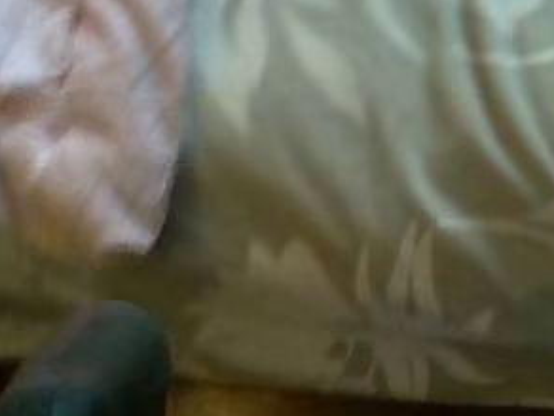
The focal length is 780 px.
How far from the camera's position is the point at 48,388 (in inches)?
2.82

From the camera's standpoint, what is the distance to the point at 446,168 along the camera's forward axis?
258 mm

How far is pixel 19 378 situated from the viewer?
76mm

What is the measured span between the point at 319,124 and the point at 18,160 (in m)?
0.100

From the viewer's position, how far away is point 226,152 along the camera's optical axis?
0.265 metres

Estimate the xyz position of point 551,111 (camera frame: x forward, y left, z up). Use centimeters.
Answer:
(25.0, -9.0, 3.2)

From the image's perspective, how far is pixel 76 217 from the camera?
9.95 inches

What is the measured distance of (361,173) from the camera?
0.862 feet

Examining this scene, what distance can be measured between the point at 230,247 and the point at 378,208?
0.056 m

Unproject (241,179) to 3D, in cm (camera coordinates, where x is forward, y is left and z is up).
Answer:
(26.6, 1.2, 0.9)

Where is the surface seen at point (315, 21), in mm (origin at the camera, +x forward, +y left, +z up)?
(268, -13, 63)

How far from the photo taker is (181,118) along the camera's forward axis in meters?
0.262

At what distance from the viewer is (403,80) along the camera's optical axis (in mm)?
260

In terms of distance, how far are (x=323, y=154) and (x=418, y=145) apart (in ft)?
0.107

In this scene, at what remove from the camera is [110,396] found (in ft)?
0.245

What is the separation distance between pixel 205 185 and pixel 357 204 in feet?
0.174

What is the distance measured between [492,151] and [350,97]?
5.1cm
